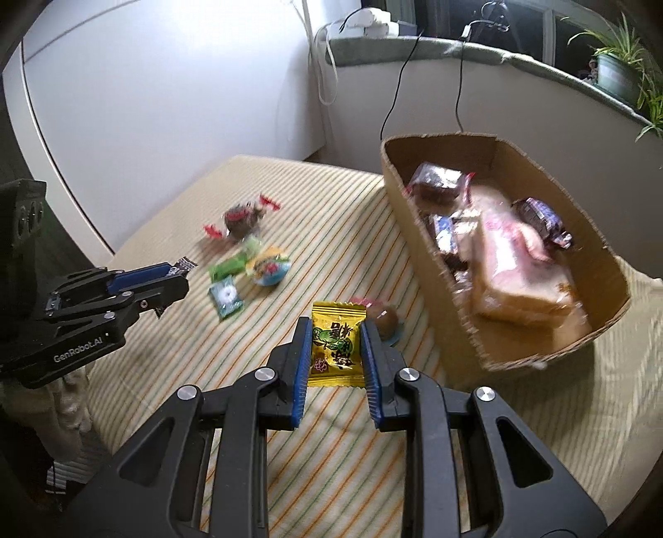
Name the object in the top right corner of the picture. It is a green, spiky-leaved plant in a pot.
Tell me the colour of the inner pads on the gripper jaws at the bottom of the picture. The inner pads are blue.
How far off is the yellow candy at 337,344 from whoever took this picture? The yellow candy at 337,344 sits about 11.3 centimeters away.
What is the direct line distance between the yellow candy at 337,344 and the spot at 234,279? Estimated: 15.0 centimeters.
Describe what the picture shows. A gripper holds a small yellow packet above a table with a striped cloth, where wrapped sweets lie scattered beside an open cardboard box of packaged items, with another gripper at the left.
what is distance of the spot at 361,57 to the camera Roughly 44.0 centimeters.
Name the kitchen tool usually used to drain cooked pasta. A colander
